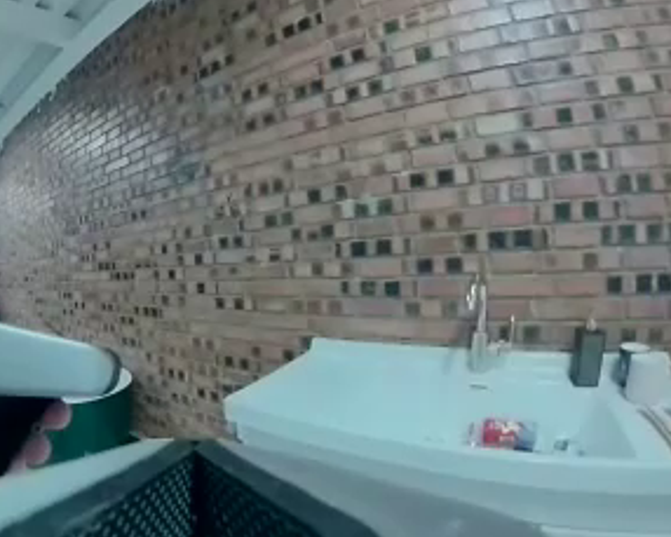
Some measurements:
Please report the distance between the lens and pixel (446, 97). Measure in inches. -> 39.3
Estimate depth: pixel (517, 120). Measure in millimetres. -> 943
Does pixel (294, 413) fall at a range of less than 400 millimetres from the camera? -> no
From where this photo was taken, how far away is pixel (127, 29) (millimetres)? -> 1420
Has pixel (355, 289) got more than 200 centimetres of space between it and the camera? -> no
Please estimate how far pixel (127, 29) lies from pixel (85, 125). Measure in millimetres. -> 611
